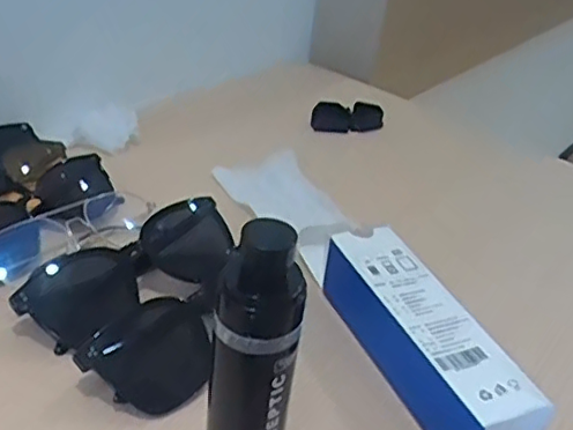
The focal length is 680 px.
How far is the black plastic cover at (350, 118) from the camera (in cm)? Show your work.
Edge pixels: (310, 117), (383, 117)
Real size ≈ 7.3 cm
Apparent size = 383 − 310 = 73 px
Depth = focal length × real size ÷ apparent size = 680 × 7.3 ÷ 73 = 68.0 cm
